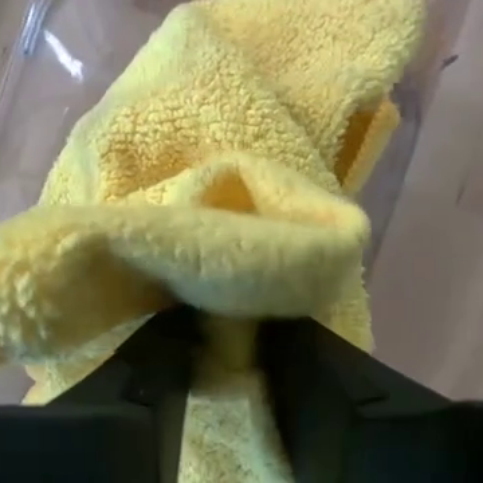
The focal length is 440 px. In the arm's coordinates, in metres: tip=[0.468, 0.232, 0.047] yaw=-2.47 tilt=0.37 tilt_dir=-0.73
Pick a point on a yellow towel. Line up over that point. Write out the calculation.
Yellow towel: pixel (196, 212)
Going straight down, the gripper lands at: (232, 321)
Gap right in the image ≈ -0.007 m
Gap up in the image ≈ 0.025 m
Image right, in the arm's axes = (cos(yaw), sin(yaw)) = (cos(-2.47), sin(-2.47)) = (-0.783, -0.622)
Image up, in the arm's axes = (-sin(yaw), cos(yaw)) = (0.622, -0.783)
Move = gap right × image right + gap up × image up = -0.007 × (-0.783, -0.622) + 0.025 × (0.622, -0.783) = (0.021, -0.015) m
Target = tip + move = (0.468, 0.232) + (0.021, -0.015) = (0.489, 0.217) m
Length of the move = √(0.021² + (-0.015)²) = 0.026 m
Already lined up (within 0.02 m)? 0.026 ≥ 0.02, so no
